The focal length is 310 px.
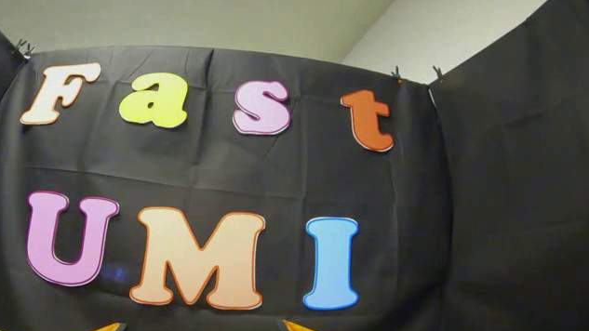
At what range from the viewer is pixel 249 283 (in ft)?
2.58

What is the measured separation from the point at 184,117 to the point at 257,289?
0.65 meters

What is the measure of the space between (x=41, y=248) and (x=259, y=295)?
66.9 centimetres

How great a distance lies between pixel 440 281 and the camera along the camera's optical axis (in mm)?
920

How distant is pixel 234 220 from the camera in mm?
856

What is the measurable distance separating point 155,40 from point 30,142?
2.00 meters

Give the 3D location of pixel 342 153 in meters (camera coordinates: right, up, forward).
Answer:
(0.164, 0.048, 1.027)

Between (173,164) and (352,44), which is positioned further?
(352,44)

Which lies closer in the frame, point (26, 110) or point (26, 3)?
point (26, 110)

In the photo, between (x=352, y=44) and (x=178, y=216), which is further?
(x=352, y=44)

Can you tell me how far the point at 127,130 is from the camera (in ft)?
2.92

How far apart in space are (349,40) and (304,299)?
2.65m

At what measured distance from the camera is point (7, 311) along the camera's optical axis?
1.599ft

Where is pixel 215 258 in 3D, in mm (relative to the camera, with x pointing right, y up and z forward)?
(-212, -289, 793)

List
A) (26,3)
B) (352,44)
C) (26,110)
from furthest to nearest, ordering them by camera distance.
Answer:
(352,44)
(26,3)
(26,110)

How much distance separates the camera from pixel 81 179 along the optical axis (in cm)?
77.8

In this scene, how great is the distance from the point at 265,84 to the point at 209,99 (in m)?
0.21

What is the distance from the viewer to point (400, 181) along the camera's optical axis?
103.2cm

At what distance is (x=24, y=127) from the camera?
74.6cm

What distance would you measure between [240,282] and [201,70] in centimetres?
84.0

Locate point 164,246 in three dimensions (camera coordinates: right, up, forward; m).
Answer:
(-0.357, -0.255, 0.772)

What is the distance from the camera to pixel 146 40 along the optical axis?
2302 mm

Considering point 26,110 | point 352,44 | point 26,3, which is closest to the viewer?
point 26,110
